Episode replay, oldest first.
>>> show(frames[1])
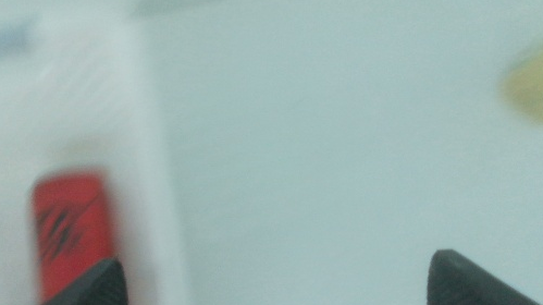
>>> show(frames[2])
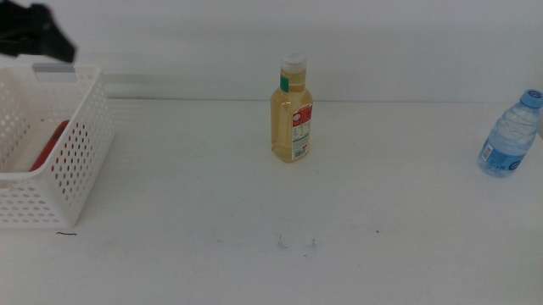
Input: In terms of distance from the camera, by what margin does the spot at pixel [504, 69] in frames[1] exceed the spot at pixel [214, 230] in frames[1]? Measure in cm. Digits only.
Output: 6
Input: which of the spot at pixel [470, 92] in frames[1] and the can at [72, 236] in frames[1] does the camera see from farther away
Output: spot at pixel [470, 92] in frames[1]
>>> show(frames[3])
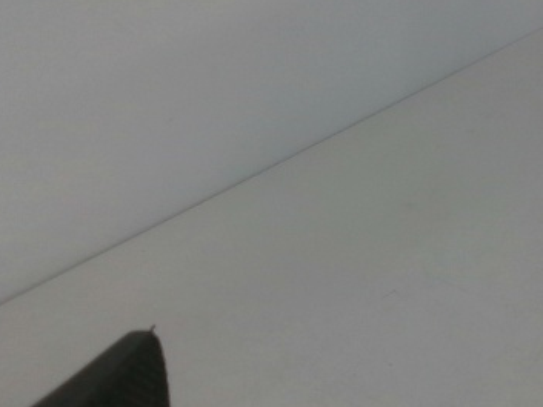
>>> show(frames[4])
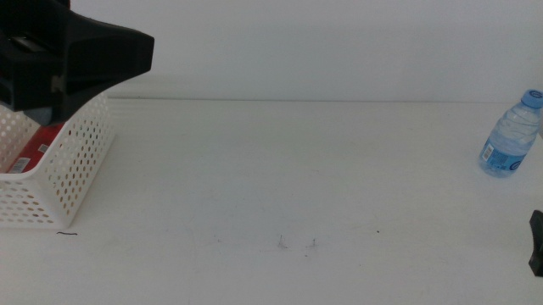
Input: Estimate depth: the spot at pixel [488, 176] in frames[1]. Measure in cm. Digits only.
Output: 42
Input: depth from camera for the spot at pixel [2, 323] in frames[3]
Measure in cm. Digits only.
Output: 66
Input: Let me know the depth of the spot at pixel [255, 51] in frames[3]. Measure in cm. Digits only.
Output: 65
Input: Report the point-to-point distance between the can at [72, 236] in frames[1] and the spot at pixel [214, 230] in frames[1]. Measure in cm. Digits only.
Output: 11
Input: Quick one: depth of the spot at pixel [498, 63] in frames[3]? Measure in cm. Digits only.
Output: 82
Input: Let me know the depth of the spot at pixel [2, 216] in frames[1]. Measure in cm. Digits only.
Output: 36
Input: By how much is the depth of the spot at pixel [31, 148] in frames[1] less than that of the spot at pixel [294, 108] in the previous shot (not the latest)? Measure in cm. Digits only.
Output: 35
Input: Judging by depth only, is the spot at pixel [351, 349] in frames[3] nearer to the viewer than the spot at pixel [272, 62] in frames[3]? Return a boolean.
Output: True
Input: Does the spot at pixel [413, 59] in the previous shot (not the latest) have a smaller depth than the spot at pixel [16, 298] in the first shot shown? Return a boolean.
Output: False
